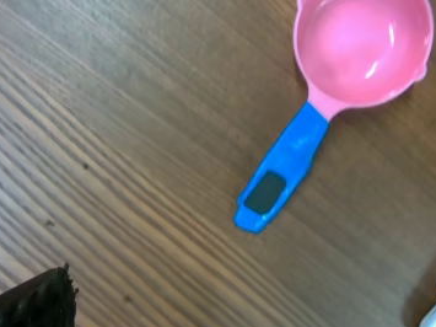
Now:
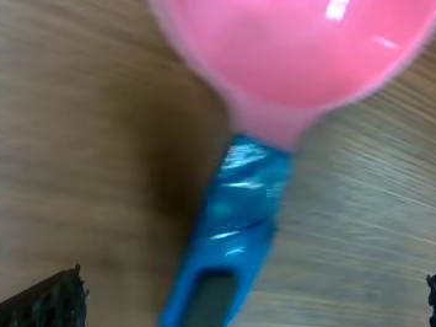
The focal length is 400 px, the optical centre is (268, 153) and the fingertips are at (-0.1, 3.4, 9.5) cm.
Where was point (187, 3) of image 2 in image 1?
[304, 47]
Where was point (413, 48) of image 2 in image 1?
[401, 94]
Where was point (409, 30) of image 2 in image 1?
[402, 87]
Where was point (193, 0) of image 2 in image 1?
[309, 49]
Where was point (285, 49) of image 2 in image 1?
[343, 84]
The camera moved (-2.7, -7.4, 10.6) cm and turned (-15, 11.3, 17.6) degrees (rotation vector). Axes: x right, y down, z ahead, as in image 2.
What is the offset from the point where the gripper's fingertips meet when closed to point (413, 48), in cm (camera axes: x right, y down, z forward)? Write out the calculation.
In image 1: (401, 94)
Lens distortion: small
With the camera's turn undone = (401, 94) rotated by (15, -11.3, -17.6) degrees = (285, -42)
Parallax in x = 285 - 413 = -128 px
Pixels from centre = 285 - 268 = 17 px
Depth = (focal length × move right - pixels from centre × move ahead) / parallax = (400 × (-2.7) - 17 × 10.6) / (-128) = (-1080 - 180.2) / (-128) = -1260.2 / (-128) = 9.8 cm
Right of the camera = (x - centre x) × depth / focal length = (413 - 268) × 9.8 / 400 = 3.6 cm
Down from the camera = (y - centre y) × depth / focal length = (48 - 153) × 9.8 / 400 = -2.6 cm
From the fingertips = (right, down, depth) - fingertips = (3.6, -2.6, 9.8) - (-0.1, 3.4, 9.5) = (3.7, -6.0, 0.3) cm
Between the fingers? no
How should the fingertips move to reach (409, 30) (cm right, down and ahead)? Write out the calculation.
In image 1: (402, 87)
Lens distortion: small
With the camera's turn undone = (402, 87) rotated by (15, -11.3, -17.6) degrees = (284, -50)
Parallax in x = 284 - 409 = -125 px
Pixels from centre = 284 - 268 = 16 px
Depth = (focal length × move right - pixels from centre × move ahead) / parallax = (400 × (-2.7) - 16 × 10.6) / (-125) = (-1080 - 169.6) / (-125) = -1249.6 / (-125) = 10.0 cm
Right of the camera = (x - centre x) × depth / focal length = (409 - 268) × 10.0 / 400 = 3.5 cm
Down from the camera = (y - centre y) × depth / focal length = (30 - 153) × 10.0 / 400 = -3.1 cm
From the fingertips = (right, down, depth) - fingertips = (3.5, -3.1, 10.0) - (-0.1, 3.4, 9.5) = (3.6, -6.5, 0.5) cm
Between the fingers? no
